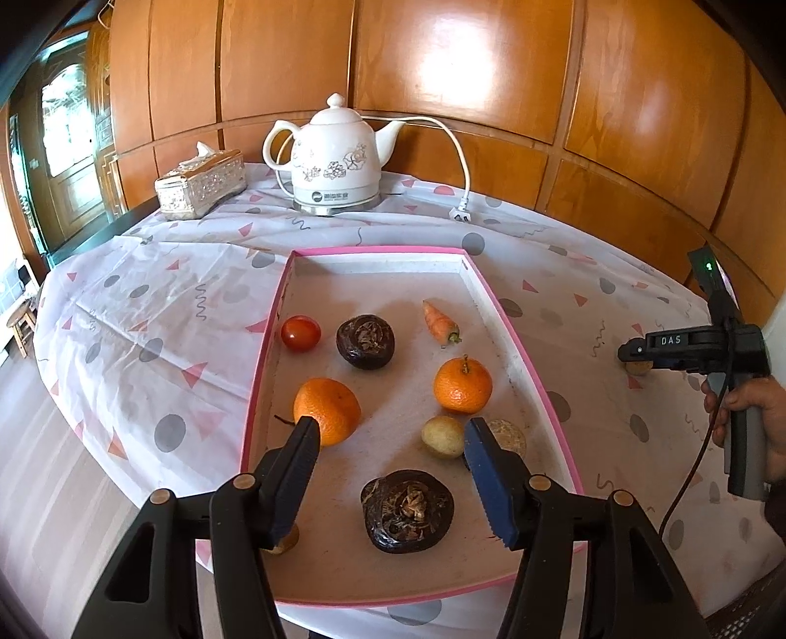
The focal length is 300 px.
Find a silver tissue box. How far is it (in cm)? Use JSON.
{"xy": [209, 178], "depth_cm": 43.1}
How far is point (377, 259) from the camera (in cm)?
31.1
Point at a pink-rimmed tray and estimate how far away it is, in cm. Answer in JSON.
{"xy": [334, 566], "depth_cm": 12.9}
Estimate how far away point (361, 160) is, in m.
0.394
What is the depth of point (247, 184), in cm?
54.9
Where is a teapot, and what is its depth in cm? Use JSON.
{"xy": [337, 162], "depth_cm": 38.0}
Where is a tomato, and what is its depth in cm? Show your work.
Position in the image: (301, 334)
Edges: (286, 319), (314, 346)
Size in pixels = sqrt((314 - 286)^2 + (346 - 319)^2) = 39 px
Real size ≈ 3.0 cm
Depth = focal length * real size / size in pixels = 300 * 3.0 / 39 = 23.1 cm
